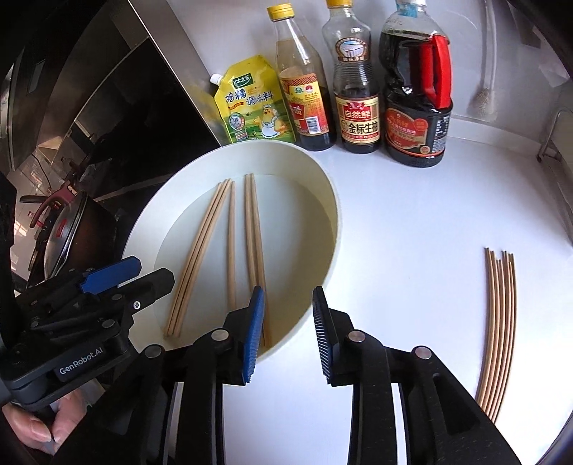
distance from camera to the point at <251, 350> in mm?
75 mm
Distance from camera: which is greater, the point at <150, 356> or the point at <279, 332>?
the point at <279, 332>
Distance between the point at <323, 184> and the point at <466, 180> please
(Unit: mm)
231 mm
Please determine whether the point at <412, 200> is closer to the camera than the point at <239, 405>. Return a boolean.
false
Kindly provide the distance between the point at <150, 356> and the point at <251, 350>. (Unit: mm)
39 mm
How far away does the point at <466, 180> sit from the point where this was shot in mm?
236 mm
